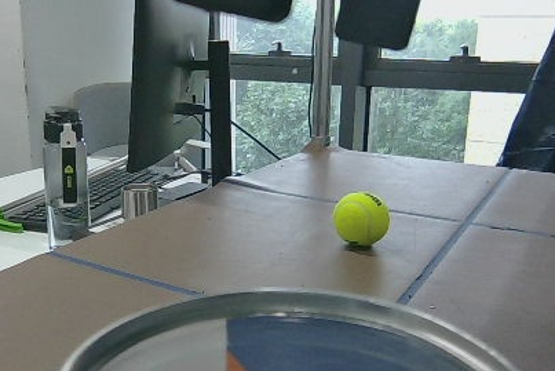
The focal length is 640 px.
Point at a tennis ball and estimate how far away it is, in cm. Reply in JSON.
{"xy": [360, 213], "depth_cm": 76.1}
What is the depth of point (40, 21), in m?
2.32
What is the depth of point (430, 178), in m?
1.13
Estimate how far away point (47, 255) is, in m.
0.76
